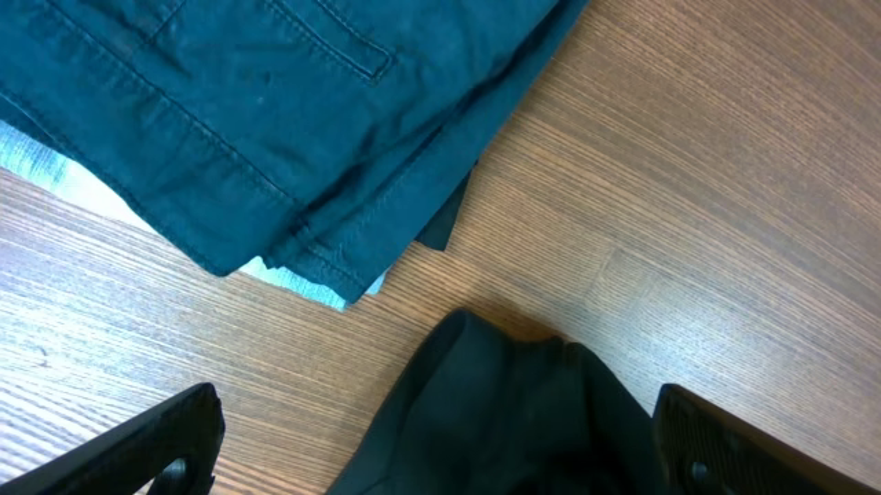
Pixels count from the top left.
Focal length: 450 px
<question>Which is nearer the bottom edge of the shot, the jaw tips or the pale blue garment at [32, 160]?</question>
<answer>The jaw tips are nearer the bottom of the shot than the pale blue garment at [32, 160].</answer>
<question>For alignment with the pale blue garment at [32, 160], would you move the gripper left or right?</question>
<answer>Left, that's it.</answer>
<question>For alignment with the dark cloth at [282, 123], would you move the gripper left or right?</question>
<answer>Left, that's it.</answer>
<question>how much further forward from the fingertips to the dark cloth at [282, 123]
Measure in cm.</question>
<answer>Roughly 9.4 cm ahead of the tips.</answer>
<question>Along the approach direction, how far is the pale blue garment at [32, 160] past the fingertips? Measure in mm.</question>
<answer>I'd say 125 mm.</answer>
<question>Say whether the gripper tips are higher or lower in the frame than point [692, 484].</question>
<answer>In the frame, the gripper tips appear higher than point [692, 484].</answer>
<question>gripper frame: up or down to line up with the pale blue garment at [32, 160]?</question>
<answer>Move the gripper up.</answer>
